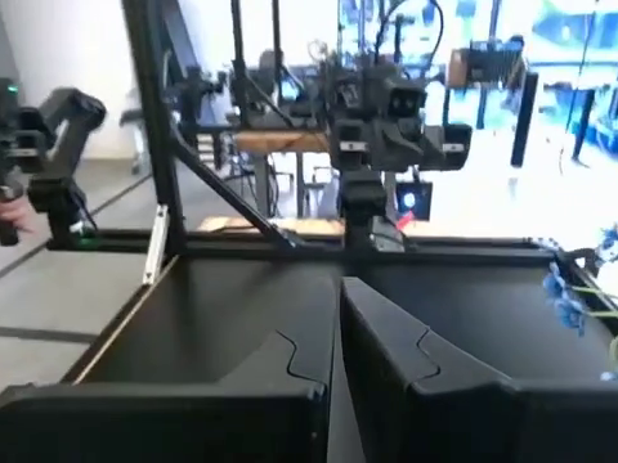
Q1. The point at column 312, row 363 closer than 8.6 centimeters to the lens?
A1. Yes

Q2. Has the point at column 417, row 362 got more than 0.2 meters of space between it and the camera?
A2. No

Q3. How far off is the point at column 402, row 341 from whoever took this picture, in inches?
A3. 2.8 inches

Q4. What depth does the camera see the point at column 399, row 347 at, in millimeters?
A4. 69 millimeters

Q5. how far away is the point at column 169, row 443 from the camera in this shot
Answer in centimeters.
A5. 3.5 centimeters

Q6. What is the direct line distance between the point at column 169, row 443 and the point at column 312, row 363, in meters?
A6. 0.031 meters

